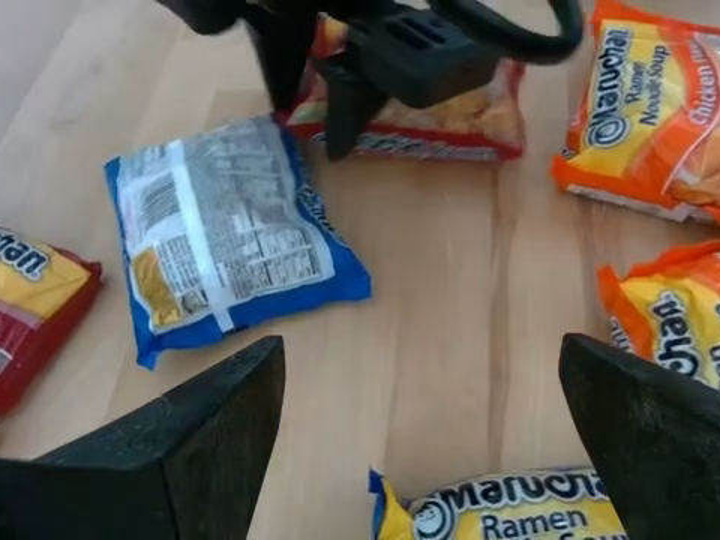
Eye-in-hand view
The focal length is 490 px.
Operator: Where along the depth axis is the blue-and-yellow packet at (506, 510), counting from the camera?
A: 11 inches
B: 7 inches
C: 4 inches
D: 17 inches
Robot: B: 7 inches
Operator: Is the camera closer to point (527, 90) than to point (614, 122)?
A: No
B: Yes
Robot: A: No
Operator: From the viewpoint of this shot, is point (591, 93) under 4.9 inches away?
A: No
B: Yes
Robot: A: No
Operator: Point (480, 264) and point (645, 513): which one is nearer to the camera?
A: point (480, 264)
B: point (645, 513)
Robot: B: point (645, 513)
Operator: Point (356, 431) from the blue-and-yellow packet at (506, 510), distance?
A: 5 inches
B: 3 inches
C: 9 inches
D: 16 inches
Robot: B: 3 inches
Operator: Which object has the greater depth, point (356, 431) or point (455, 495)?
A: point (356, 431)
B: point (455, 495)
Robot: A: point (356, 431)
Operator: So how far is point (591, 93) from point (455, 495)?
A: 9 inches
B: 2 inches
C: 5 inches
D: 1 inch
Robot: A: 9 inches
